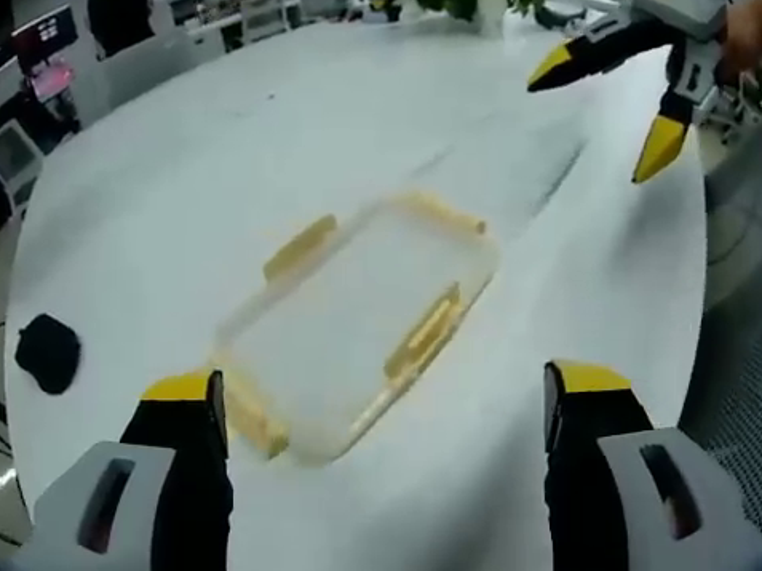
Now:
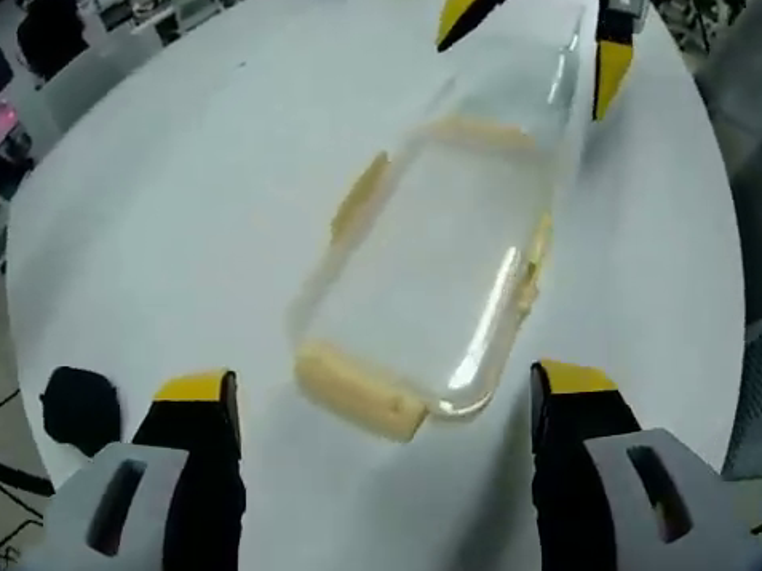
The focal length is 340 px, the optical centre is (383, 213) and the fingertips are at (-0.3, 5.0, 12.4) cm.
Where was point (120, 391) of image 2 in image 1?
[83, 347]
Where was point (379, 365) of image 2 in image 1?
[265, 389]
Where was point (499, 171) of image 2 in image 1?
[438, 253]
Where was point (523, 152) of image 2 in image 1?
[471, 239]
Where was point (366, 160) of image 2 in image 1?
[312, 220]
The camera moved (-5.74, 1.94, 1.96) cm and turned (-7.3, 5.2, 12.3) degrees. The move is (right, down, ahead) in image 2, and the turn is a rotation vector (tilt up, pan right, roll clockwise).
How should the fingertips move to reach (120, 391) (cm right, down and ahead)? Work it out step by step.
Same point in image 1: (83, 347)
Lens distortion: too large to triangulate
Depth by eye ≈ 15.0 cm
Right of the camera ≈ -17.5 cm
Down from the camera ≈ 11.8 cm
Offset = (right, down, depth) - fingertips = (-17.5, 11.8, 15.0) - (-0.3, 5.0, 12.4) = (-17.2, 6.8, 2.6) cm
If I closed now, would that point be between the fingertips? no
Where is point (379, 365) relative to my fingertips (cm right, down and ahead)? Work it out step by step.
Same point in image 1: (265, 389)
Lens distortion: too large to triangulate
Depth by eye ≈ 15.0 cm
Right of the camera ≈ -0.2 cm
Down from the camera ≈ 7.2 cm
Offset = (right, down, depth) - fingertips = (-0.2, 7.2, 15.0) - (-0.3, 5.0, 12.4) = (0.1, 2.2, 2.6) cm
If I closed now, would that point be between the fingertips? no
